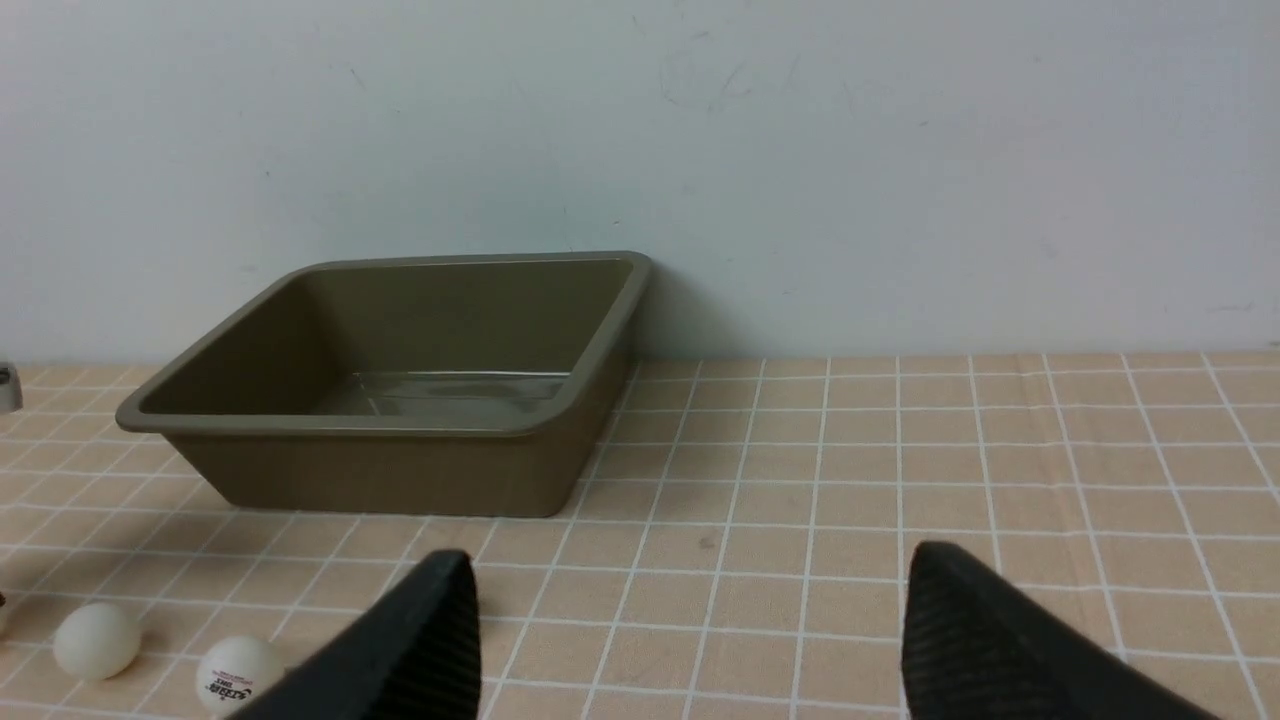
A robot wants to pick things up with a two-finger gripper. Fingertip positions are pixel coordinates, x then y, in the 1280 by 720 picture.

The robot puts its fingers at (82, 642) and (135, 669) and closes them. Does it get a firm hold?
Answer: Yes

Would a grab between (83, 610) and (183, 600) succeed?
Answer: No

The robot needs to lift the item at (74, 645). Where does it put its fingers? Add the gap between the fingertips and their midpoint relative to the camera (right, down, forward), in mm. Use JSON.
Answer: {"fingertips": [[63, 695], [144, 615]], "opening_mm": 58, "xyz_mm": [-306, 154, 503]}

